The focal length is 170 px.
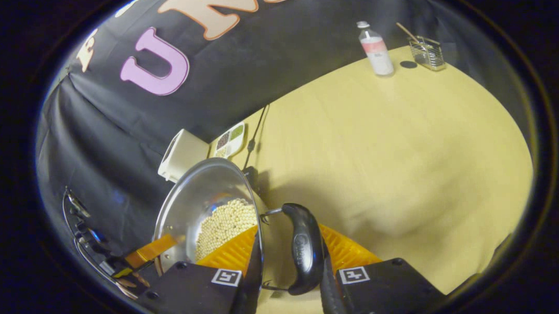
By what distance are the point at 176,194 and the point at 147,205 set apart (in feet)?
2.218

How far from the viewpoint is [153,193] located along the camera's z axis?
0.690 m

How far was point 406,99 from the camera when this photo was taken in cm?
27.8

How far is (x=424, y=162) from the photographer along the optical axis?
20.5 centimetres

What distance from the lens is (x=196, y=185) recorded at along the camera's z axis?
0.245 meters

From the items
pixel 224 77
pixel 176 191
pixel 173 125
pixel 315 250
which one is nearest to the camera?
pixel 315 250

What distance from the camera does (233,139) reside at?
589 mm

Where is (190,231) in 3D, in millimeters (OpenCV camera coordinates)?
(-171, 158, 253)

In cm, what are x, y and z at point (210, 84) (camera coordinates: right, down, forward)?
(-24.1, -28.6, 49.5)

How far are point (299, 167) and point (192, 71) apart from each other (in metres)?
0.491

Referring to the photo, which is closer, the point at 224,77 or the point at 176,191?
the point at 176,191

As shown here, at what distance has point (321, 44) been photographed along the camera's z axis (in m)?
0.400

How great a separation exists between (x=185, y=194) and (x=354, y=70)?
0.585 metres

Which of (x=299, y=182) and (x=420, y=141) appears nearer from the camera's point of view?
(x=420, y=141)

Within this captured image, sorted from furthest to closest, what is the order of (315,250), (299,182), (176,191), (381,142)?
1. (299,182)
2. (381,142)
3. (176,191)
4. (315,250)

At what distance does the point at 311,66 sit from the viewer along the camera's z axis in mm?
475

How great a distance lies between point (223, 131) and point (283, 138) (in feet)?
1.181

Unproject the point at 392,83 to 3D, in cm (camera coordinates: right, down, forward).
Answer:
(29.0, -21.9, 32.1)

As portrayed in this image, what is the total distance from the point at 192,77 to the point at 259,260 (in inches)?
23.75

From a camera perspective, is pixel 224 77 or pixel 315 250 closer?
pixel 315 250

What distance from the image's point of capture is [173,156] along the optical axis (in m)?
0.532

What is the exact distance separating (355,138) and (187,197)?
346mm

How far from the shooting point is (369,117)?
1.049 feet
